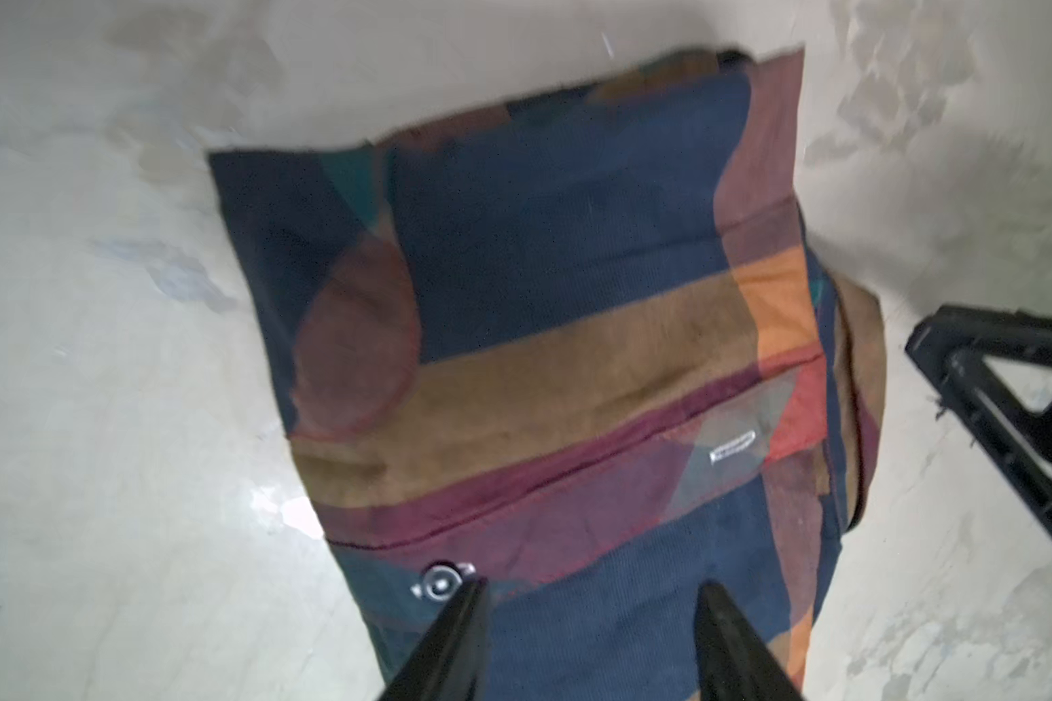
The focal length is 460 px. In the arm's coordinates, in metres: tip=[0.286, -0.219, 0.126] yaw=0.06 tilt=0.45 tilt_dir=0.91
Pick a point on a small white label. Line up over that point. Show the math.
Small white label: at (741, 440)
Where the gripper would land: (531, 488)
Offset right in the image: about 0.085 m
Offset up in the image: about 0.005 m
Image right, in the arm's axes = (cos(yaw), sin(yaw)) = (cos(0.06), sin(0.06)) = (0.998, 0.060)
Image up, in the arm's axes = (-sin(yaw), cos(yaw)) = (-0.060, 0.998)
Move = offset right * image right + offset up * image up = 0.085 * (0.998, 0.060) + 0.005 * (-0.060, 0.998) = (0.085, 0.010) m
Goal = tip + move = (0.286, -0.219) + (0.085, 0.010) = (0.371, -0.209) m
Length of the move = sqrt(0.085^2 + 0.010^2) = 0.086 m
Lined up before moving (within 0.02 m)? 0.086 >= 0.02, so no
